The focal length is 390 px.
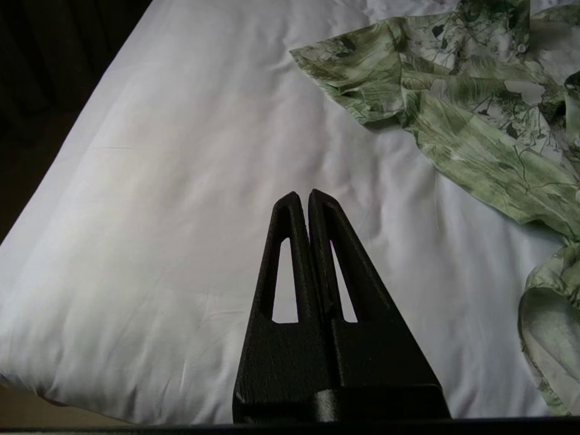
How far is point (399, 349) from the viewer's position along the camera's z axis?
0.255 ft

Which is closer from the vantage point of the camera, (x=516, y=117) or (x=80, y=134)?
(x=80, y=134)

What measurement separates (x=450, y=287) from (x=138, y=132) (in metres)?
0.324

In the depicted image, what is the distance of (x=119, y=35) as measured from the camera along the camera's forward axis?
1.415 metres

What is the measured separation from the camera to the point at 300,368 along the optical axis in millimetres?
74

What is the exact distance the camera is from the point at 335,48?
1.827 feet

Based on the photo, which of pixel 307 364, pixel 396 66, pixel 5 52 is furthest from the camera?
pixel 5 52

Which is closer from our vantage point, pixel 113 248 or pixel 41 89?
pixel 113 248

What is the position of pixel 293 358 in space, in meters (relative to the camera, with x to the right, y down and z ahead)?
(0.001, 0.028, 0.076)

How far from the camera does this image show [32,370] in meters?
0.252

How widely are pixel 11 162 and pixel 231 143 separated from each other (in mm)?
987

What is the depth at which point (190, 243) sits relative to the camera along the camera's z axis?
31.2 cm

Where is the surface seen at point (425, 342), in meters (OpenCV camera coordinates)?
(0.108, 0.101, 0.317)

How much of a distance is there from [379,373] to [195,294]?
0.233m

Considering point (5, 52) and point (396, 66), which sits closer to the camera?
point (396, 66)

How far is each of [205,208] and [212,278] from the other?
6.8 cm

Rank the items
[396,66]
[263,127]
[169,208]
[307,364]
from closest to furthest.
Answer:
[307,364]
[169,208]
[263,127]
[396,66]

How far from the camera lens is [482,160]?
414 mm

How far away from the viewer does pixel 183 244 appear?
310mm

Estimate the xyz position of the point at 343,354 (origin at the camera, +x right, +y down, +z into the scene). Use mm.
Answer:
(10, 27, 76)

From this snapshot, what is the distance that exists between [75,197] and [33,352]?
128mm

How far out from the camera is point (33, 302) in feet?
0.866

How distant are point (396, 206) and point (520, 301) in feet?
0.436
